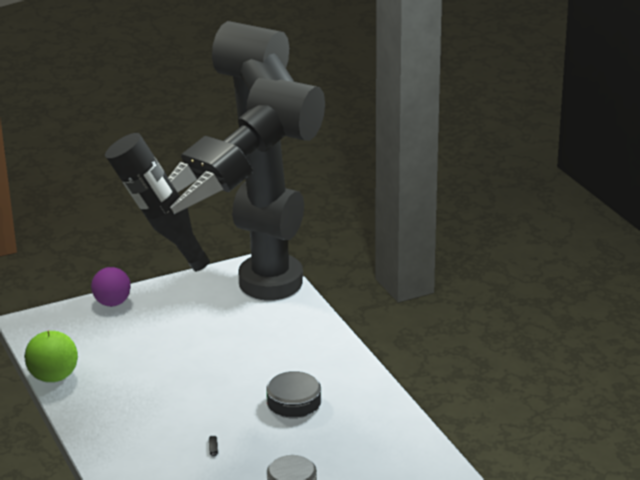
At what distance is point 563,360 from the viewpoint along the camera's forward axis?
386.3 cm

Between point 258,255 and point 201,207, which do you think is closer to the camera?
point 258,255

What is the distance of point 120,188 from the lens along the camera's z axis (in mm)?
4626

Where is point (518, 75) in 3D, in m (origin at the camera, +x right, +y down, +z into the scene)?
(0.634, -0.526, 5.247)

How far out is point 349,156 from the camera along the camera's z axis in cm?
477.7

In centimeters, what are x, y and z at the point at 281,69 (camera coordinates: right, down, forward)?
(-5.9, -26.3, 253.3)

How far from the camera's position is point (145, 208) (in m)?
2.422

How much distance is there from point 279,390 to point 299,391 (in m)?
0.031

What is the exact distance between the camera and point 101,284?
2.748 m

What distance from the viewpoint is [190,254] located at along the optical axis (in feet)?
8.118

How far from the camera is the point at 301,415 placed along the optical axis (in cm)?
250.1

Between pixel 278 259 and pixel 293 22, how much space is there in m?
2.968

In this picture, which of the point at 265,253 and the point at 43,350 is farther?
the point at 265,253

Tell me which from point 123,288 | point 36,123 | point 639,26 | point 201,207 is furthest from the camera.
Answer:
point 36,123

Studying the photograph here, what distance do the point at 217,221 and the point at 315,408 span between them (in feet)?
6.520

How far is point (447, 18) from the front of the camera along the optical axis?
5.659 meters

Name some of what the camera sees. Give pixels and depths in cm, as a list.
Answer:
- can (293, 394): 250.1 cm

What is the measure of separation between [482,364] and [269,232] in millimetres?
1246
